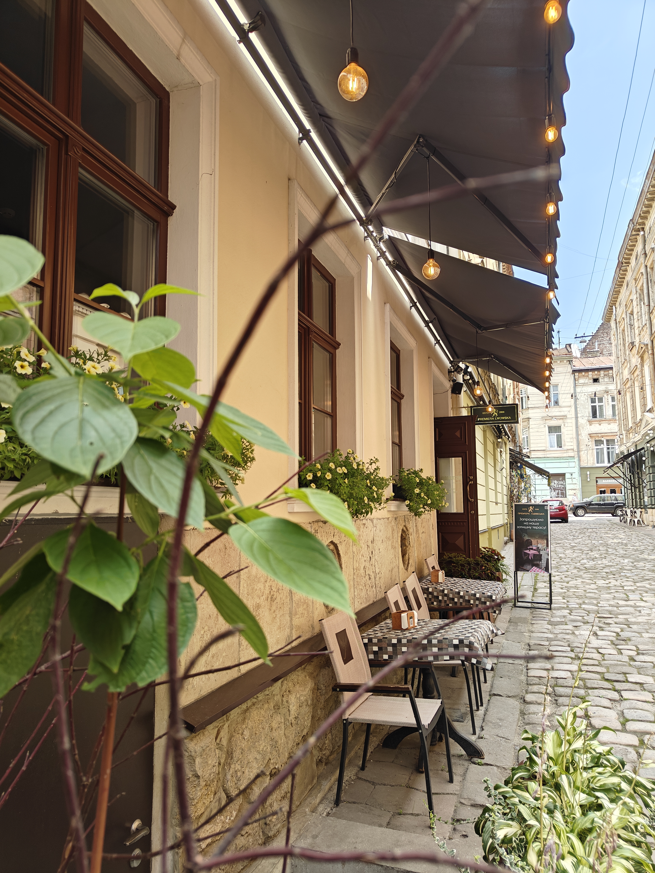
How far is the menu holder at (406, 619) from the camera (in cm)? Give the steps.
Endpoints: (391, 619), (417, 619)
True span ≈ 17.3 cm
Span in pixels = 417 - 391 = 26 px
Focal length ≈ 610 px
Distance = focal length · true span / span in pixels = 610 · 17.3 / 26 = 405.9 cm
